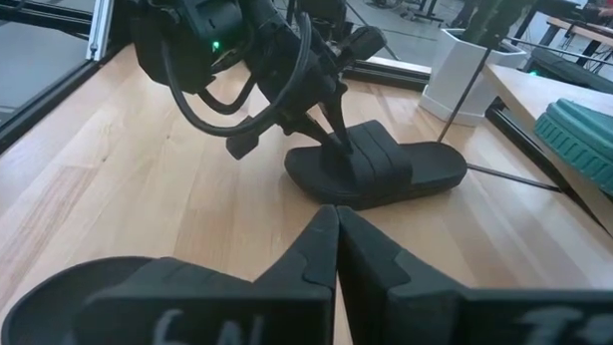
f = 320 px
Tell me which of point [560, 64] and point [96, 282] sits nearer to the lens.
Point [96, 282] is the nearer one.
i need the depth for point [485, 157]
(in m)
Point [485, 157] sits about 0.53 m away.
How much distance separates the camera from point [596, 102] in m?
The camera is 0.37 m from point [596, 102].
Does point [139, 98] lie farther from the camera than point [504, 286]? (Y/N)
Y
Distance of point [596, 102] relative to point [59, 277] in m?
Best guess: 0.53 m.
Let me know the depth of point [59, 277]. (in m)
Around 0.20 m.
